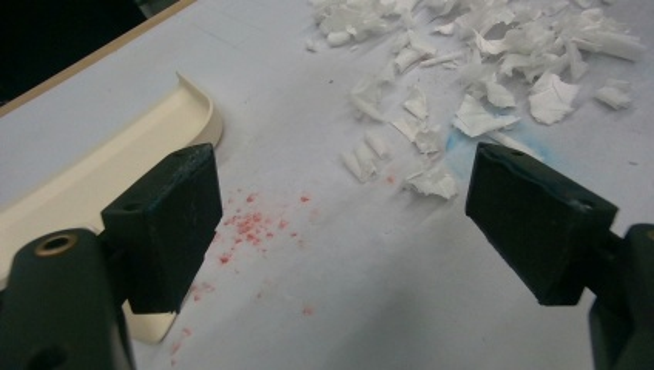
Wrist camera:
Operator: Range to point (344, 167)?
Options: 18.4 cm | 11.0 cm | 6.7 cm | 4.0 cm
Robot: 18.4 cm
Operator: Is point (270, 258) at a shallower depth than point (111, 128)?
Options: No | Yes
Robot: Yes
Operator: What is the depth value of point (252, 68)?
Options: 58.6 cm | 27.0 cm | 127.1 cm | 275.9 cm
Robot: 27.0 cm
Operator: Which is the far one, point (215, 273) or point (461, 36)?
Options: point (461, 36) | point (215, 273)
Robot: point (461, 36)
